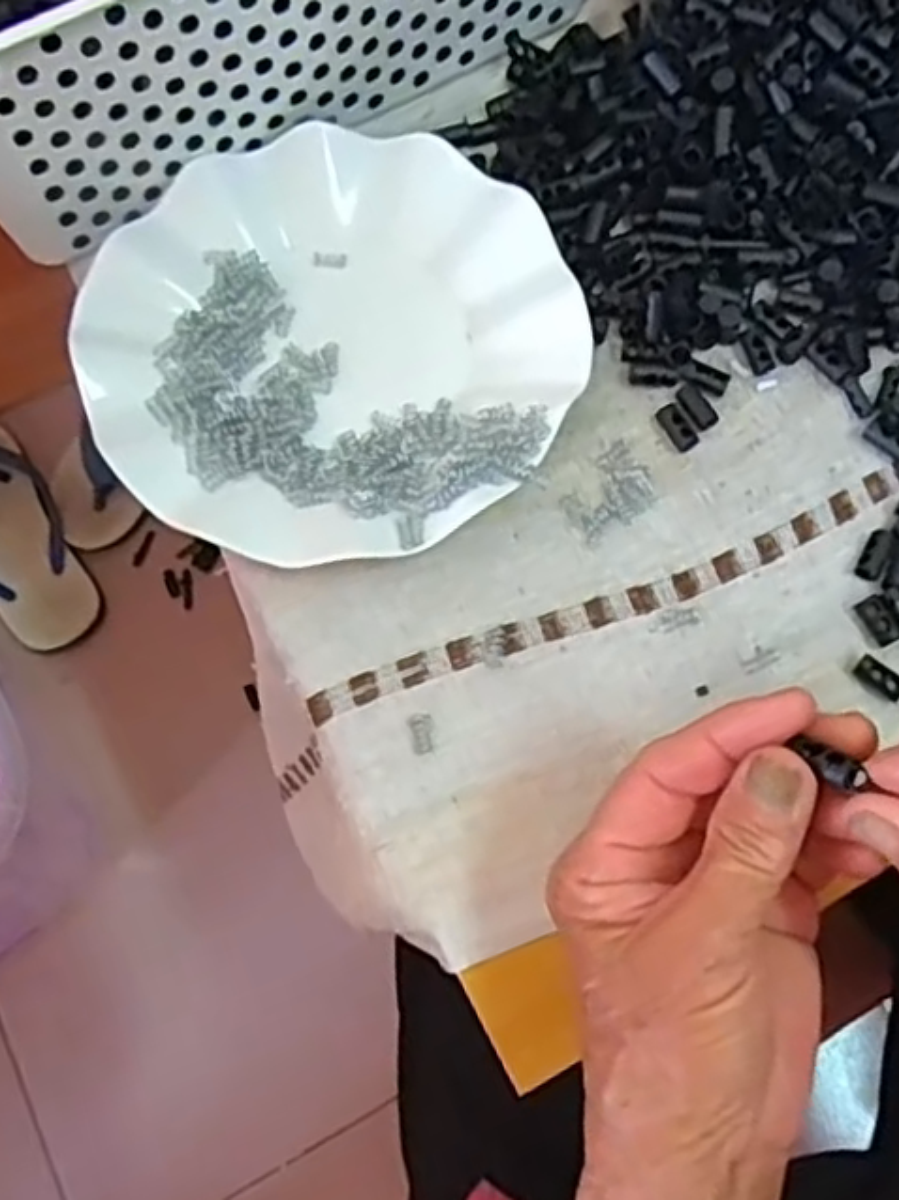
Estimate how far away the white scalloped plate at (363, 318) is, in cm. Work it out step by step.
Edges: (66, 342), (594, 346)
True size ≈ 20.3 cm
Size in the image = sqrt((594 - 66)^2 + (346 - 342)^2) = 528 px
Focal length ≈ 1050 px
Depth = focal length * true size / size in the image = 1050 * 20.3 / 528 = 40.4 cm
